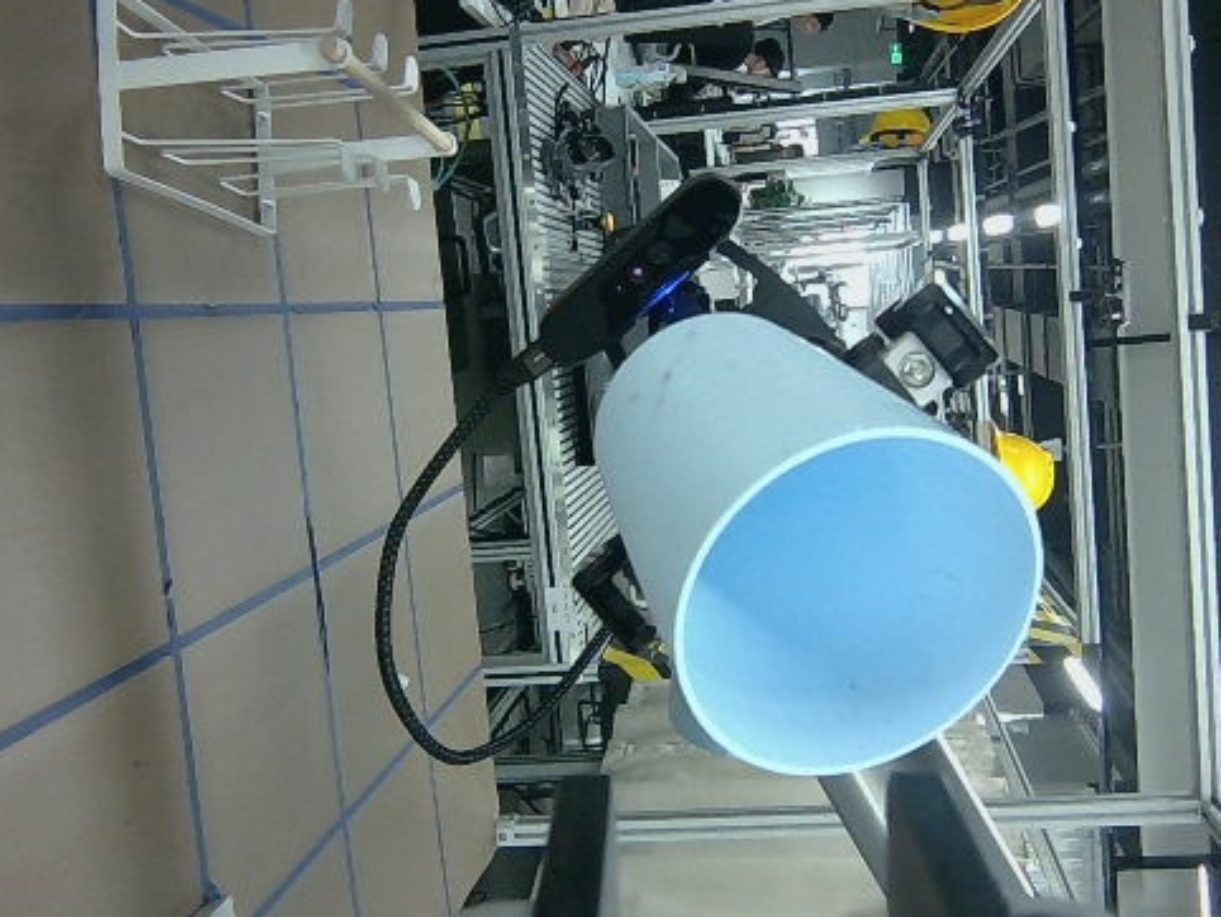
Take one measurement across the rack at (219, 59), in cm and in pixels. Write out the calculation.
Actual size ≈ 23.6 cm
Edges: (101, 105), (432, 123)
Size in pixels = √((432 − 101)² + (123 − 105)²) = 331 px
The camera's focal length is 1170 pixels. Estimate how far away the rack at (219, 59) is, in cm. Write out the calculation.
Depth = focal length × actual size / size in pixels = 1170 × 23.6 / 331 = 83.4 cm
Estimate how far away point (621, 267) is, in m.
0.409
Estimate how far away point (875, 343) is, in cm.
30.4
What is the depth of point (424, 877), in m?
1.303
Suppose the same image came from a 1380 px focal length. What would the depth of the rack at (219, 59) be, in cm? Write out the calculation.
Depth = focal length × actual size / size in pixels = 1380 × 23.6 / 331 = 98.4 cm
